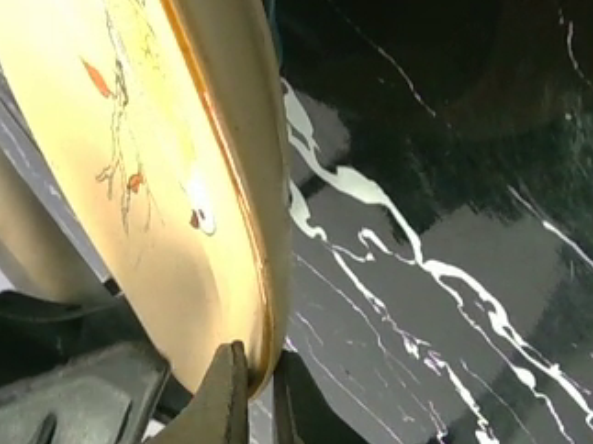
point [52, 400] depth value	0.191 metres
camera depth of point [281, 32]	0.189 metres
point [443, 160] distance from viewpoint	0.169 metres
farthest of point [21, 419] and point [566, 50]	Point [21, 419]
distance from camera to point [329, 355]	0.322 metres
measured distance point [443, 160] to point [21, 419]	0.132 metres
